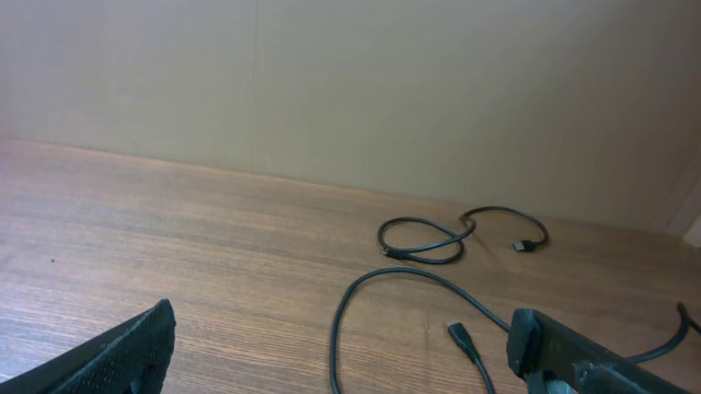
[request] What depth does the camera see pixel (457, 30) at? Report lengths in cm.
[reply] Around 52.2 centimetres.
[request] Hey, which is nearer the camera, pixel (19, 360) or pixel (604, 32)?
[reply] Should be pixel (19, 360).
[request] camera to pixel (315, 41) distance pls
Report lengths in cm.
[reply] About 54.8 centimetres from the camera.
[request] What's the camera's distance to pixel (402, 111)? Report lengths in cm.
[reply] That's 58.0 centimetres.
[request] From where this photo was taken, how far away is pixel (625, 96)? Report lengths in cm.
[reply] 53.4 centimetres, roughly.
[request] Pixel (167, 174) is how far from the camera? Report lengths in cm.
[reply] Looks like 60.5 centimetres.
